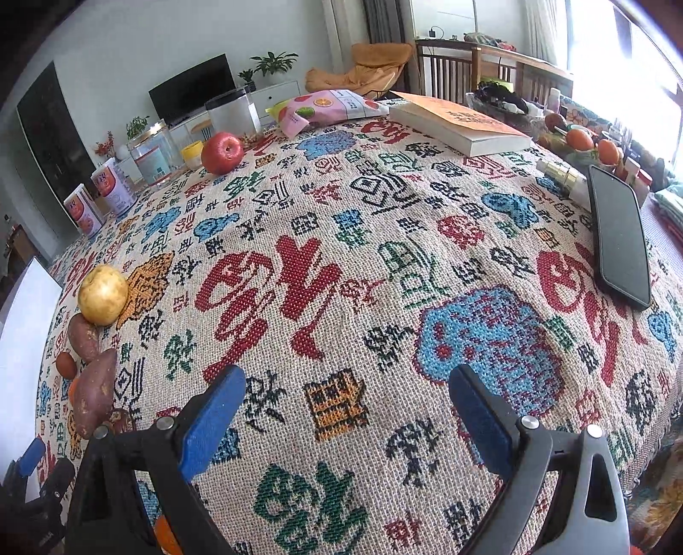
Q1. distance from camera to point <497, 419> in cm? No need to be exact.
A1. Approximately 7 cm

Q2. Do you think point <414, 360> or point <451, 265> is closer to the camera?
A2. Point <414, 360>

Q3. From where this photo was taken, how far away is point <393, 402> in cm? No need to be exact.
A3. Approximately 13 cm

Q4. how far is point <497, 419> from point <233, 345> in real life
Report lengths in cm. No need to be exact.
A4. Approximately 16 cm

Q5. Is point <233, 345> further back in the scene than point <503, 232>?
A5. No

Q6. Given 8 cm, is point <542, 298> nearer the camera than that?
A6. No

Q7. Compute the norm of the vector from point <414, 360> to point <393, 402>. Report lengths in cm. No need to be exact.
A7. Approximately 3 cm

